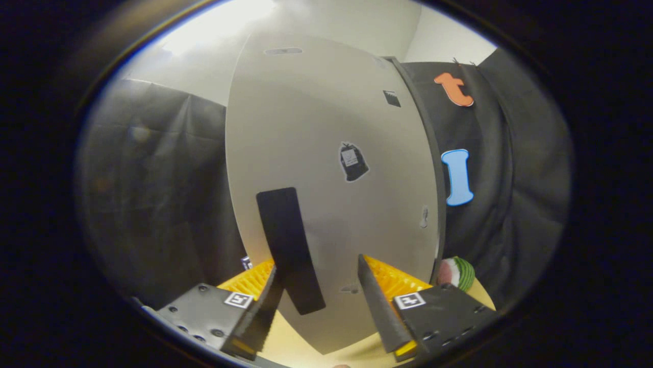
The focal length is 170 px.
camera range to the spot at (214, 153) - 74.4cm.
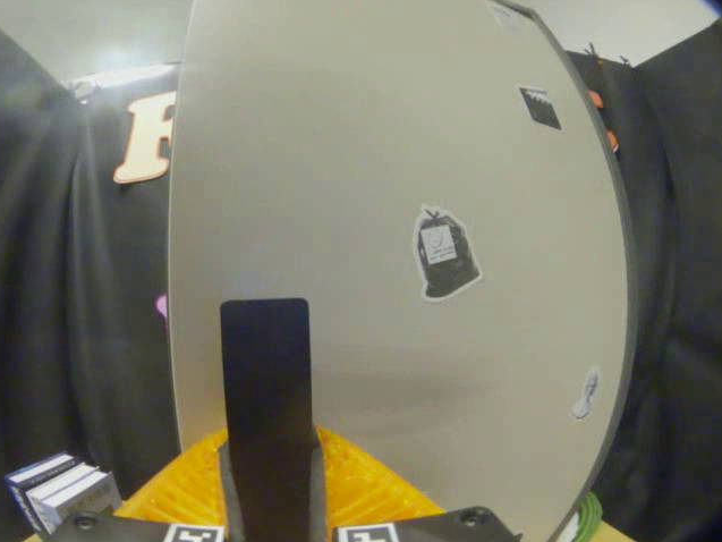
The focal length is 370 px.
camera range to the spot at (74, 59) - 143.1cm.
